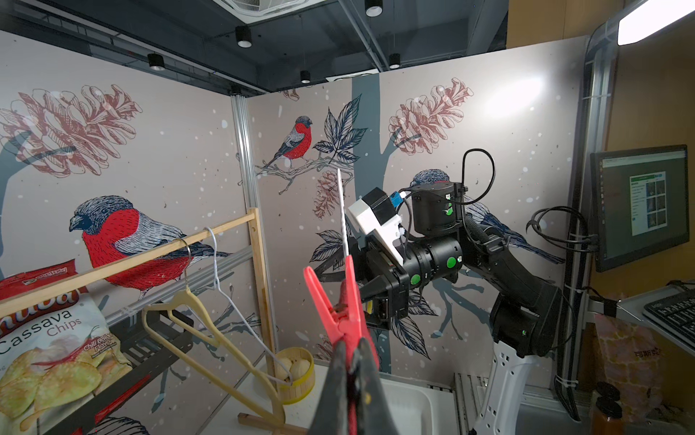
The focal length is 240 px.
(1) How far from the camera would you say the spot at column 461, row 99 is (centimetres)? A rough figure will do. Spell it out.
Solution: Sixty-seven centimetres
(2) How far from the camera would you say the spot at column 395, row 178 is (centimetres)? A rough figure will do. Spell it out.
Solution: Seventy-seven centimetres
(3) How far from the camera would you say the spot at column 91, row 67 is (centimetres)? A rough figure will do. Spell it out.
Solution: Fifty-one centimetres
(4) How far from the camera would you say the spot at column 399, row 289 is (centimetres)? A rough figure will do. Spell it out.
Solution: Twenty-eight centimetres
